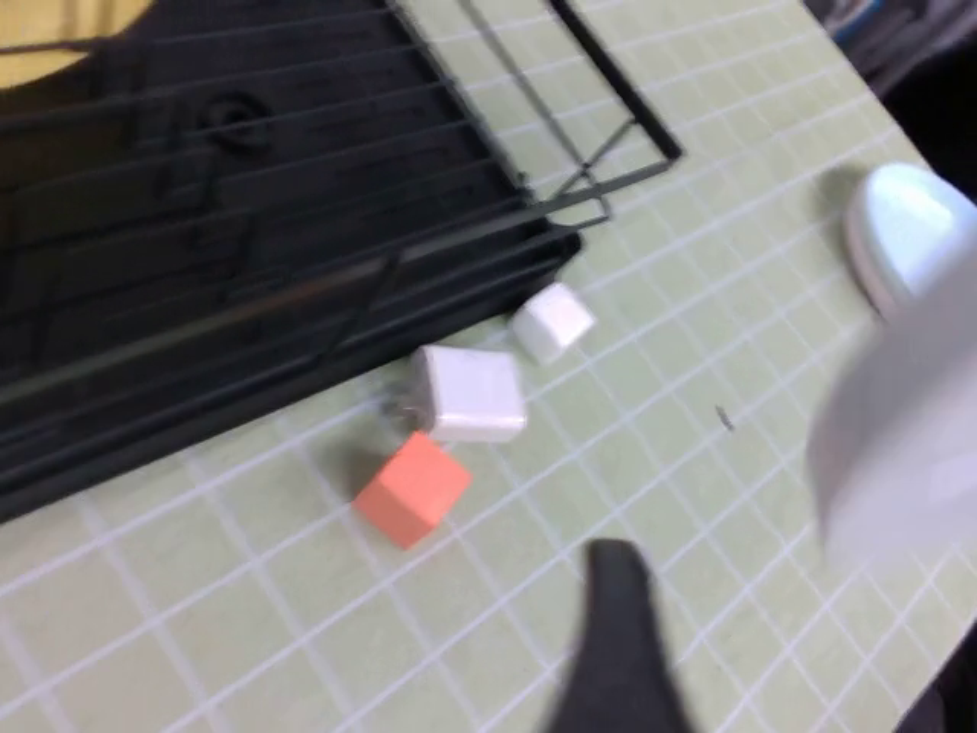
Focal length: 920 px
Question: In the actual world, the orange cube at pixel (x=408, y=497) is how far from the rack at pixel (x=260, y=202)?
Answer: 7.4 inches

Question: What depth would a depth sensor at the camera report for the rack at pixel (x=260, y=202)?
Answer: 19.6 inches

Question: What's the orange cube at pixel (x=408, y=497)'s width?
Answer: 1.9 inches

